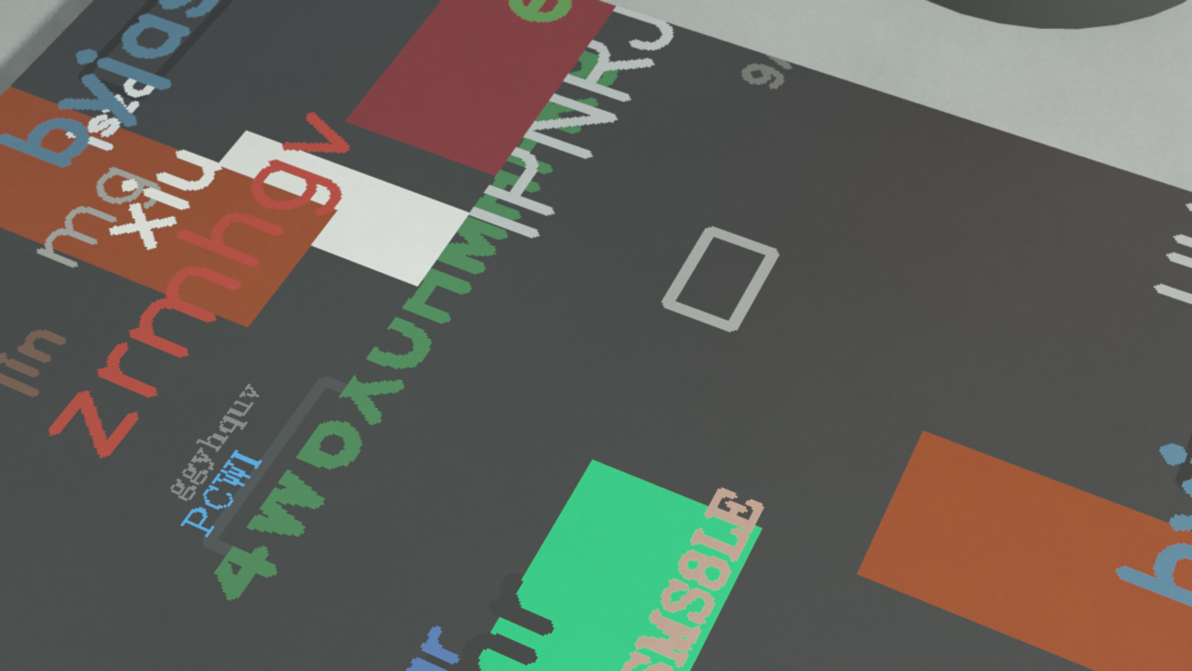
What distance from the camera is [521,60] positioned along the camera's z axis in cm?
28.4

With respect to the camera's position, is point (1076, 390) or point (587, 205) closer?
point (1076, 390)

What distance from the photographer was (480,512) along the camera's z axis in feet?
0.763

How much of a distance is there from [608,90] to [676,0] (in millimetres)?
36

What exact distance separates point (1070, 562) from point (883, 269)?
0.170 feet

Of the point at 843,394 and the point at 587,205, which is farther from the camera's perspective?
the point at 587,205

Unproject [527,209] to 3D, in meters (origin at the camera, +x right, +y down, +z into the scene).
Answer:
(-0.010, -0.019, 0.265)

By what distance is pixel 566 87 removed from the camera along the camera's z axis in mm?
280

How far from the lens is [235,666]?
0.720ft

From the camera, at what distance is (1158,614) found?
222 millimetres

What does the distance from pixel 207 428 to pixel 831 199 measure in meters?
0.096

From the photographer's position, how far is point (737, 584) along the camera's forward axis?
0.226 metres

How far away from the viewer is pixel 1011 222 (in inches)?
10.31

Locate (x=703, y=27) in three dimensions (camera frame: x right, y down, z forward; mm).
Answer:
(18, -52, 303)

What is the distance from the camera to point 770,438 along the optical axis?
0.239 metres

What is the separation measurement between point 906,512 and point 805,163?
6.2cm

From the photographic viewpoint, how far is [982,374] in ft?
0.804

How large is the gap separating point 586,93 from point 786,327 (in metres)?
0.054

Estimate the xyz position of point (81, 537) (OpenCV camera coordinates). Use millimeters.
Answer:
(-66, 26, 231)

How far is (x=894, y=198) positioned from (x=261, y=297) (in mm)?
94
